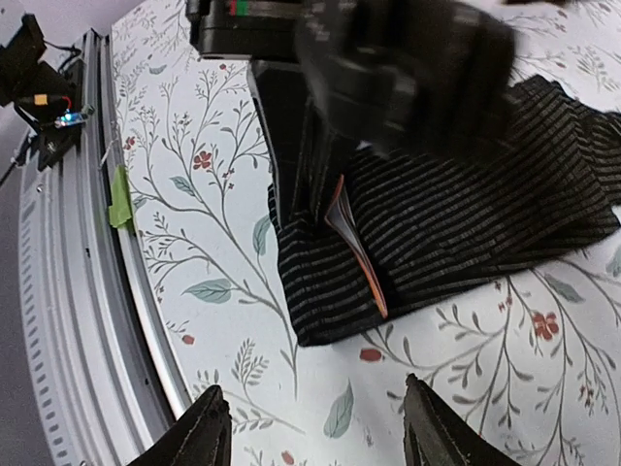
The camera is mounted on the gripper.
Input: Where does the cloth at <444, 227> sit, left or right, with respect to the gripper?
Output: right
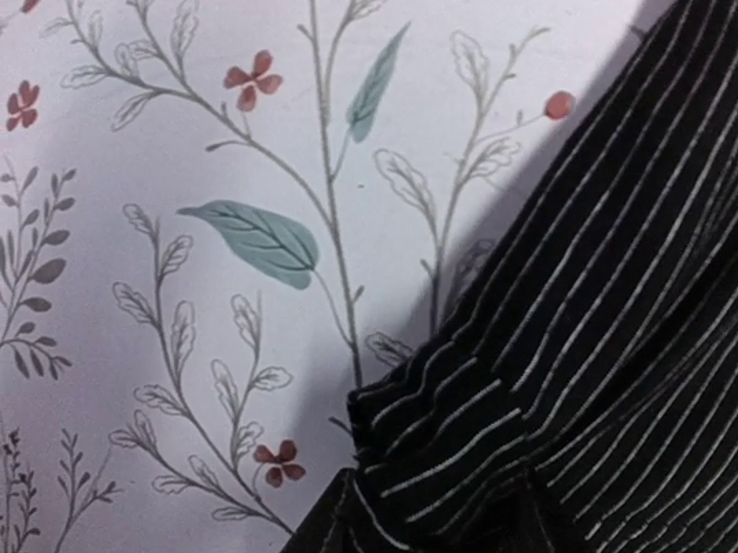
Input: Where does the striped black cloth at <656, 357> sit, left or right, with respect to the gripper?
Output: right
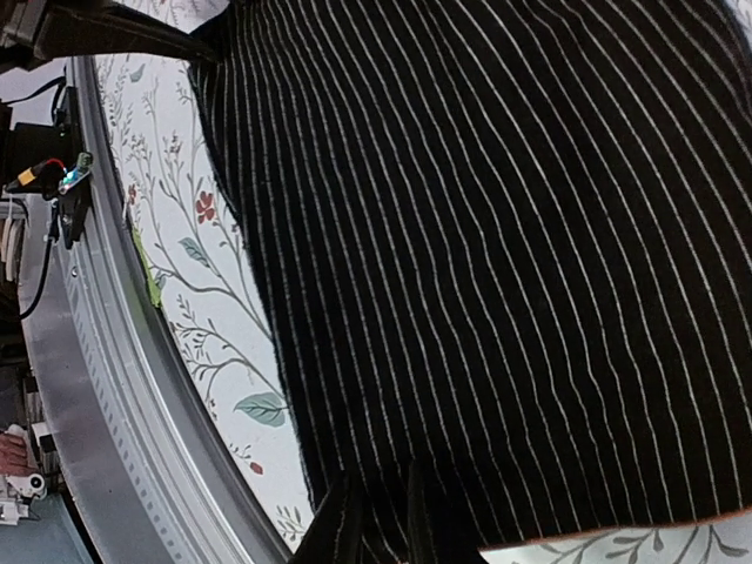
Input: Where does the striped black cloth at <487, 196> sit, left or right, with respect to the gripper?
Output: right
